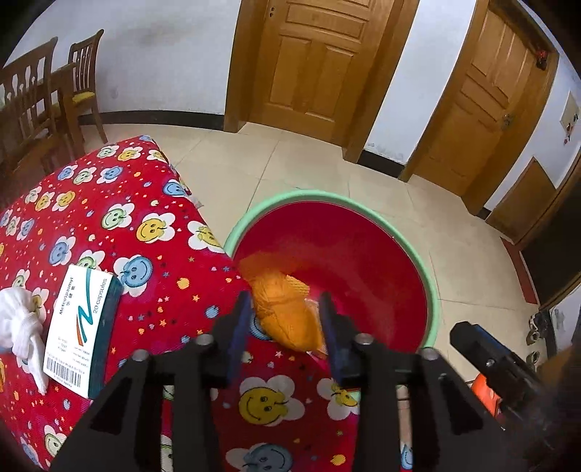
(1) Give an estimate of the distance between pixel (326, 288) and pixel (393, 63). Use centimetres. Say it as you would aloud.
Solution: One hundred thirty-four centimetres
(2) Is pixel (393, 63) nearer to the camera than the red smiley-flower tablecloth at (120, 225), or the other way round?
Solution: The red smiley-flower tablecloth at (120, 225)
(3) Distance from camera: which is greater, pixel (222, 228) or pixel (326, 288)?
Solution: Pixel (222, 228)
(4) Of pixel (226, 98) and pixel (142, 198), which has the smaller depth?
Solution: Pixel (142, 198)
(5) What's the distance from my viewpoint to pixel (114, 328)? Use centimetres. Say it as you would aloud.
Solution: Eleven centimetres
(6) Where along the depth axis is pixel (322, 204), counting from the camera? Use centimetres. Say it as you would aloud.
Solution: Twenty-nine centimetres
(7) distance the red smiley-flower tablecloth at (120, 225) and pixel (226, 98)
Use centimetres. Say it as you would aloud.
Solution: One hundred forty-four centimetres
